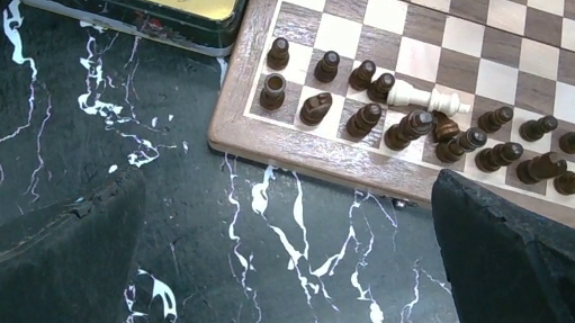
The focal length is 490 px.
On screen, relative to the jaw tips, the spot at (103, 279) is lower.
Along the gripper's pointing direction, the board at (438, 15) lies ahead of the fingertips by 21.5 cm.
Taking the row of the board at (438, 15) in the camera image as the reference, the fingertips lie below it.
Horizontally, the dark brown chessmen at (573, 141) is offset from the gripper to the right.
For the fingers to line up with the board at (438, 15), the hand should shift 11.1 cm to the right.
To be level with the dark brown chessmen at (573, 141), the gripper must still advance 12.5 cm.
